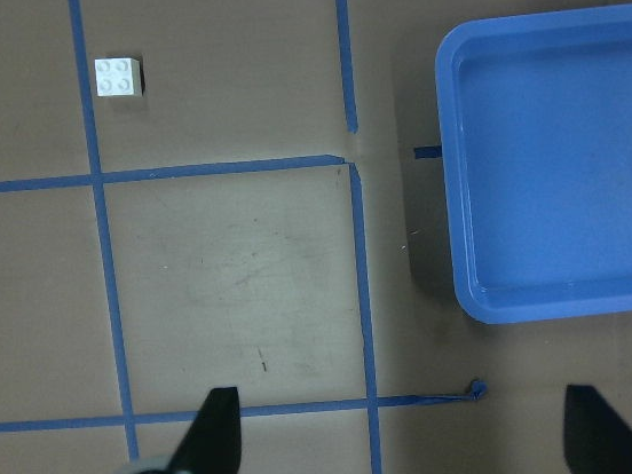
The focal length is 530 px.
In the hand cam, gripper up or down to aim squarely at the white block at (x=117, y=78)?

up

